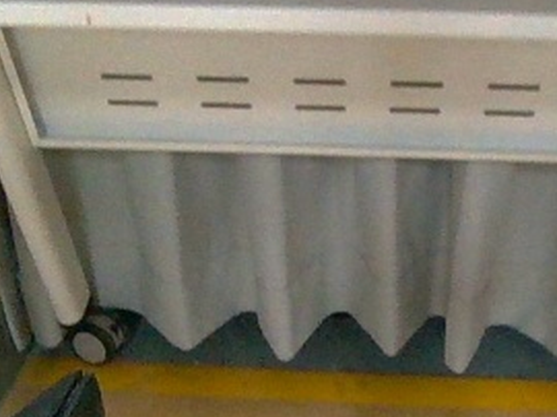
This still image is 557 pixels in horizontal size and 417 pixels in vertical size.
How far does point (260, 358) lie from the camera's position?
0.97 metres

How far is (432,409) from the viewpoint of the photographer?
89.5cm

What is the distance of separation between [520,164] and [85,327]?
532mm

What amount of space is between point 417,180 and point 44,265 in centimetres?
41.4

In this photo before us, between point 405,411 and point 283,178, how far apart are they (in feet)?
0.94

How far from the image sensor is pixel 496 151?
814 mm

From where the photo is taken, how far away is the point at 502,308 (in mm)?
963

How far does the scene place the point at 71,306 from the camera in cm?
93.8

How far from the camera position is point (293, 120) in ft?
2.75

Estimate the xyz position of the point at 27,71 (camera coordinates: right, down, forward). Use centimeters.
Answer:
(-24.2, -13.4, 82.1)

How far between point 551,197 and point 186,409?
46.3cm

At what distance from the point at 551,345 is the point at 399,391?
0.19 metres

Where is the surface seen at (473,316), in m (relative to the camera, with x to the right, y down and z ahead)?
(0.223, 0.123, 0.924)

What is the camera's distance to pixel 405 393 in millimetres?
916

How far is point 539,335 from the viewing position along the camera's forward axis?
3.166ft

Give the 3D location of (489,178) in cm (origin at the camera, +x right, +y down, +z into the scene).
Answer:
(22.4, -3.2, 85.7)

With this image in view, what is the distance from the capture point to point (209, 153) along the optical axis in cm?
89.3

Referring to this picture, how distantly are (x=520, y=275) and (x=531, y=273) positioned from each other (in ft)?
0.04
